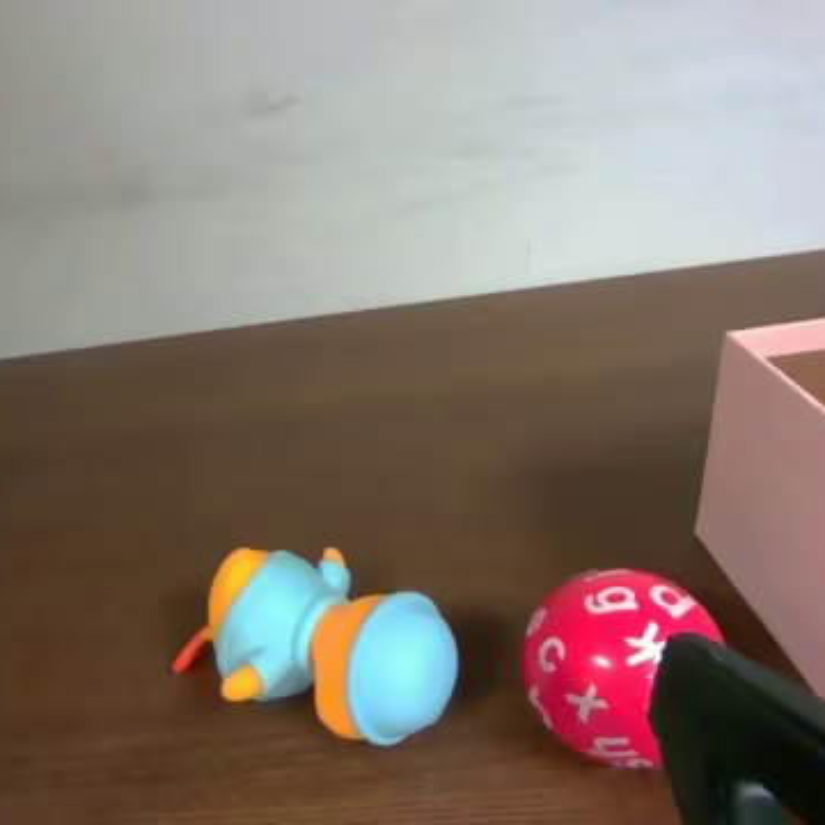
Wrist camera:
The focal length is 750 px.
When the wrist drifts left in the image from above the blue-and-orange duck toy, is it going away from or toward the red ball?
[A] toward
[B] away from
Answer: B
Suppose a tracker confused the two and placed the red ball at the blue-and-orange duck toy's location. In the image, is its error toward the right or left?
[A] left
[B] right
Answer: A
